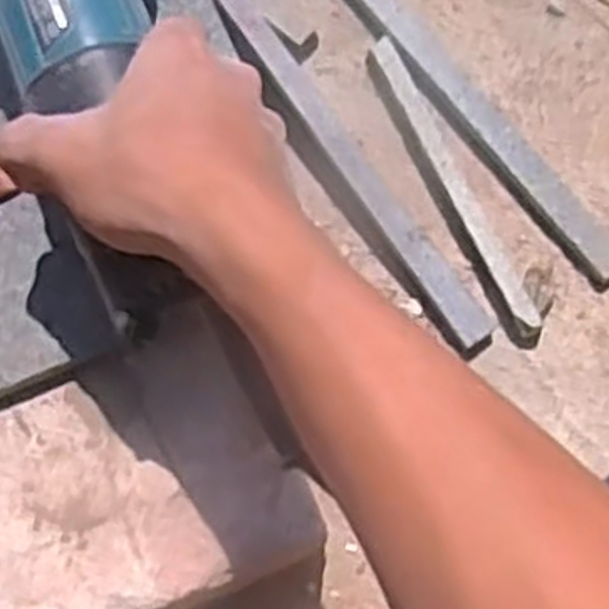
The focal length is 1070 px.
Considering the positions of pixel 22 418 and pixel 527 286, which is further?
pixel 527 286

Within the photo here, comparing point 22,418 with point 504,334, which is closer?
point 22,418

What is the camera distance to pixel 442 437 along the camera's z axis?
274 mm

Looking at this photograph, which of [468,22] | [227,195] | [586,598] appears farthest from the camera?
[468,22]

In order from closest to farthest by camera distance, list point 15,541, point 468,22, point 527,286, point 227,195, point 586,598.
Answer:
point 586,598
point 227,195
point 15,541
point 527,286
point 468,22

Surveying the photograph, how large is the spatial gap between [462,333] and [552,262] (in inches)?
2.46

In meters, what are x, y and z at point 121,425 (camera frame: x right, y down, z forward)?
(-0.076, 0.050, 0.457)

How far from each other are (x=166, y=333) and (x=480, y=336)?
172mm

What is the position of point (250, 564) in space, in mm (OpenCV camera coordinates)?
(-22, 106, 450)

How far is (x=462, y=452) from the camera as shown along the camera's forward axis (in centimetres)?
27.1

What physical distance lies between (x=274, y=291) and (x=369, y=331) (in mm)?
32

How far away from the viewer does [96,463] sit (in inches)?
17.67

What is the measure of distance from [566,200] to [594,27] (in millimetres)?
113

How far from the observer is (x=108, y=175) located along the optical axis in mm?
346

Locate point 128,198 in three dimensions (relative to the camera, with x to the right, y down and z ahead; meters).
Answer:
(-0.056, -0.034, 0.341)

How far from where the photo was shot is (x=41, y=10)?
1.308ft

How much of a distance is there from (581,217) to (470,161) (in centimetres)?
6.7

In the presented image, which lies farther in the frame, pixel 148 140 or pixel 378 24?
pixel 378 24

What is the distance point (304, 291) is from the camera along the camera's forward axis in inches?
11.95

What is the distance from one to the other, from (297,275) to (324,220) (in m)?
0.278

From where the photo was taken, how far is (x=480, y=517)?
260mm

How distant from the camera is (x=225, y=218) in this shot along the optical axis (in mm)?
323

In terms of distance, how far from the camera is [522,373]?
544 millimetres
